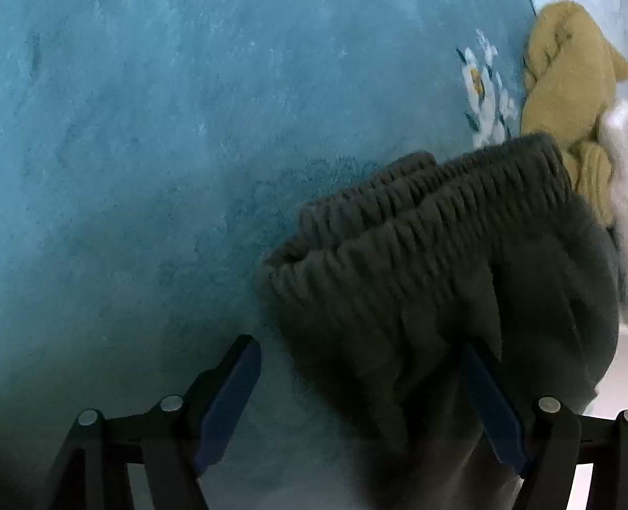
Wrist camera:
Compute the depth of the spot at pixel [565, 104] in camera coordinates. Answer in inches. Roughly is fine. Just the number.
8
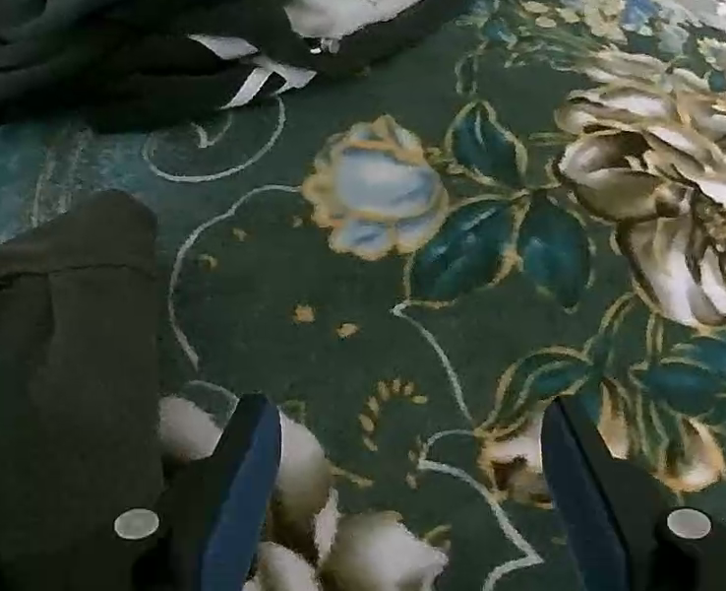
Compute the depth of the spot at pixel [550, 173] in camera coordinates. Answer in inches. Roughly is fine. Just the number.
11
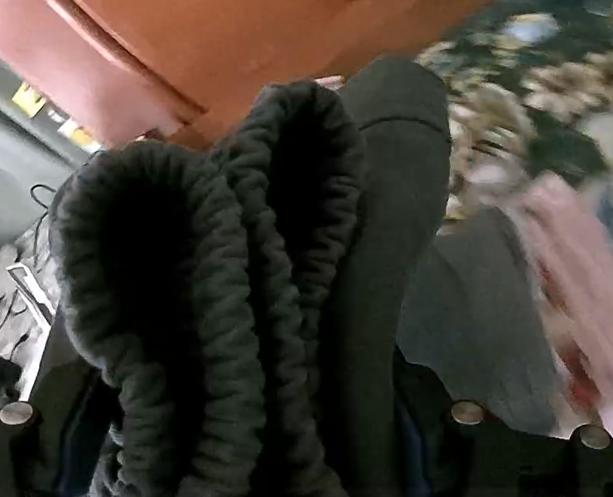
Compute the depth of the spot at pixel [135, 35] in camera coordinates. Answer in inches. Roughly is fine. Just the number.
20
